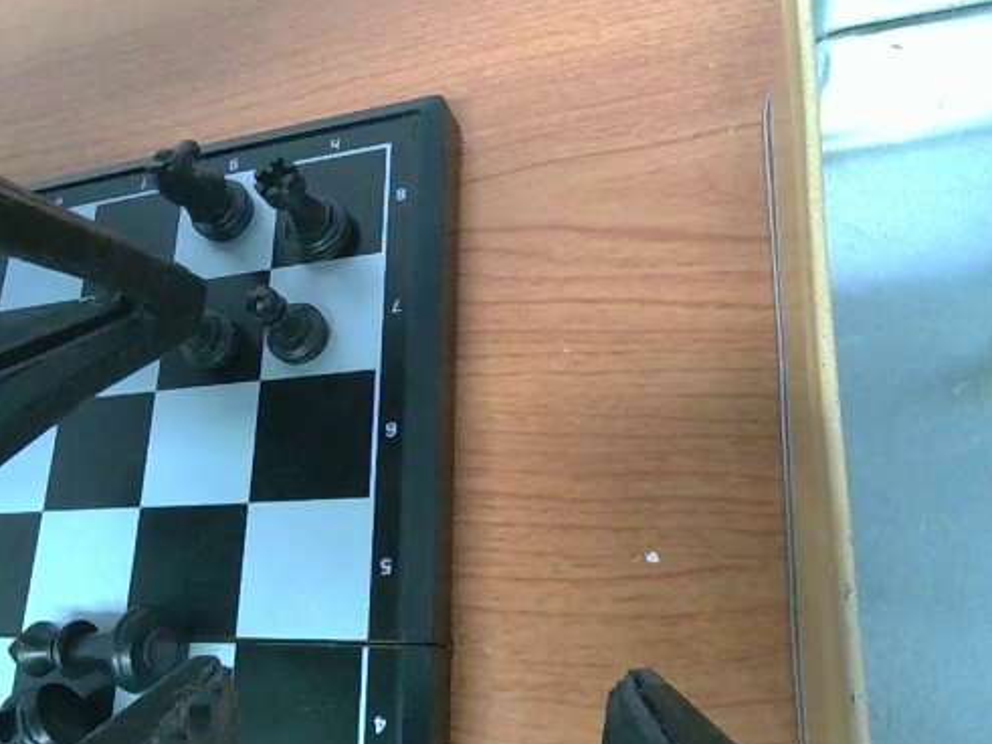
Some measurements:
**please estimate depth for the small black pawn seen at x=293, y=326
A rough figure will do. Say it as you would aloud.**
Nineteen centimetres

